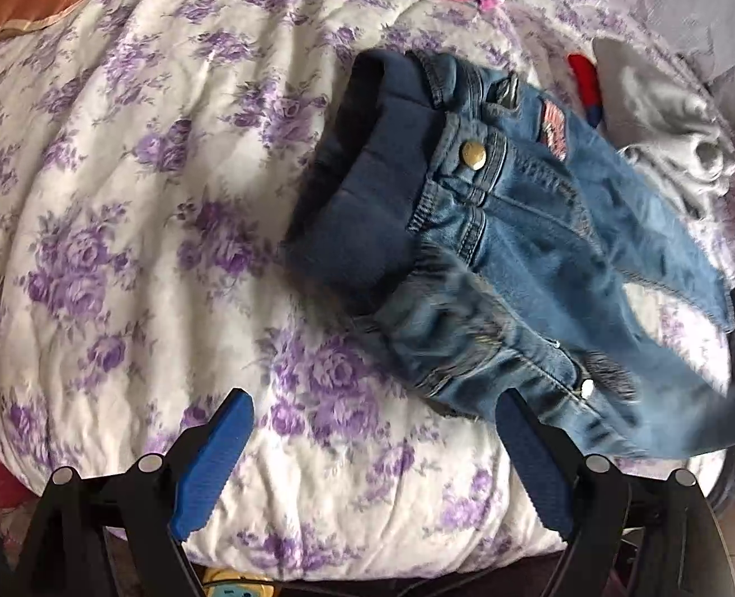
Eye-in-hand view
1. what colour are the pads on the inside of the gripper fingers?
the gripper pads are blue.
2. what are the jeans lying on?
a floral bedspread
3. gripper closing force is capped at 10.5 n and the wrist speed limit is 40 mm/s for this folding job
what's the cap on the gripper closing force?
10.5 n
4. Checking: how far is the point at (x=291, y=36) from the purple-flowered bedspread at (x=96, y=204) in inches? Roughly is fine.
7
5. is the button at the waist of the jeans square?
no, the button at the waist is round.
